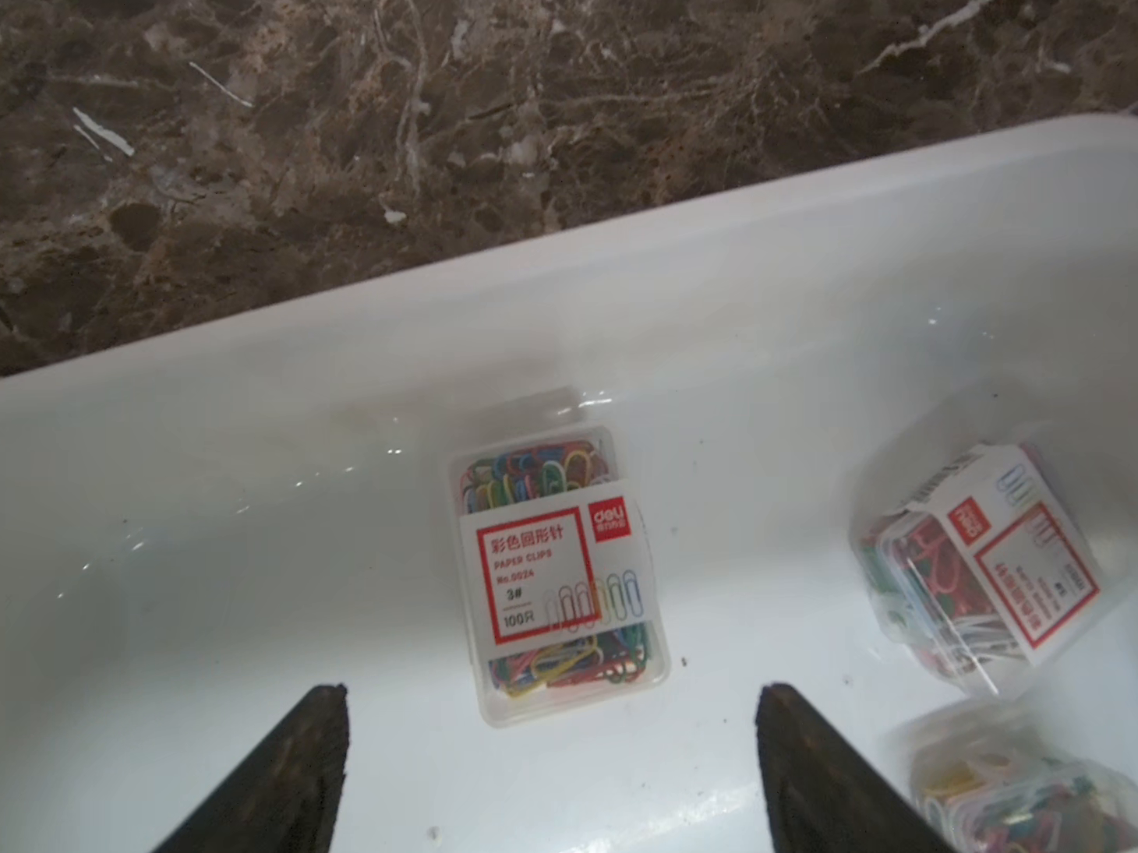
Question: Give me the width of the label at (556, 574), please. Answer in inches. Format: JSON
Answer: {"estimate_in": 1.9}

Question: distance from the label at (556, 574) to the large shallow white plastic tray at (136, 539) (inches)? Format: JSON
Answer: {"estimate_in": 5.0}

Question: What's the camera depth reading for the large shallow white plastic tray at (136, 539) (inches)? Format: JSON
Answer: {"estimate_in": 6.1}

